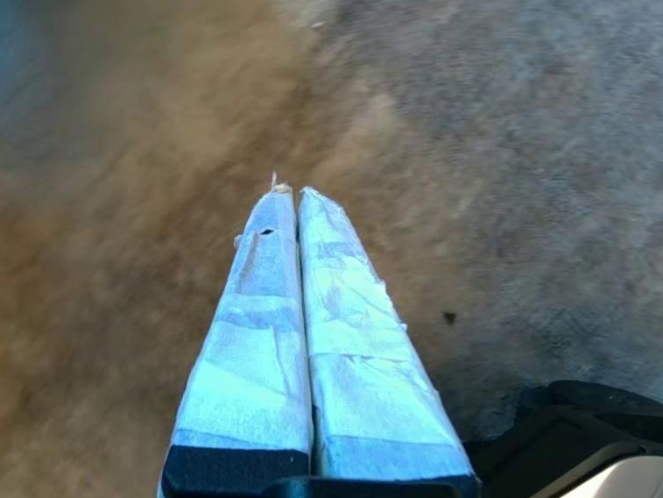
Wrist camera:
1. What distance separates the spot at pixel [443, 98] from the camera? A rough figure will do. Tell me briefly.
The spot at pixel [443, 98] lies at roughly 57 centimeters from the camera.
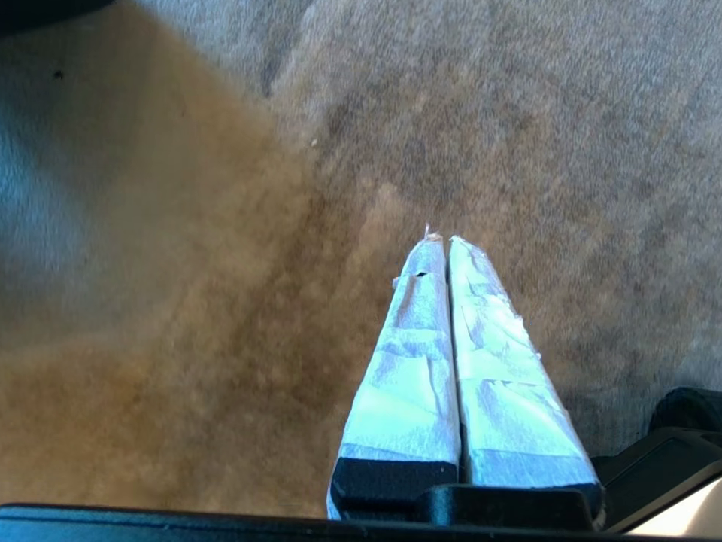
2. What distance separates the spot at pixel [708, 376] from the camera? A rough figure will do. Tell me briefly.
The spot at pixel [708, 376] lies at roughly 53 centimeters from the camera.
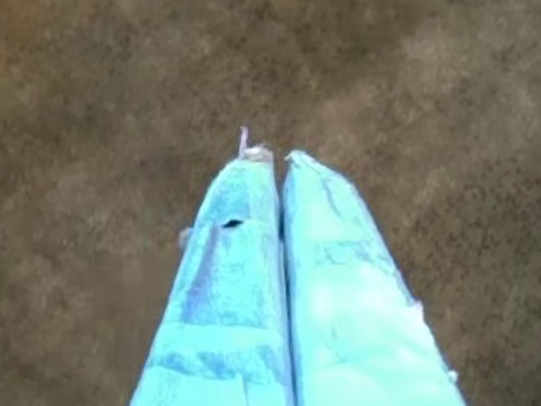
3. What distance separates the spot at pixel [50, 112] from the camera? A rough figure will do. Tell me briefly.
The spot at pixel [50, 112] lies at roughly 57 centimeters from the camera.
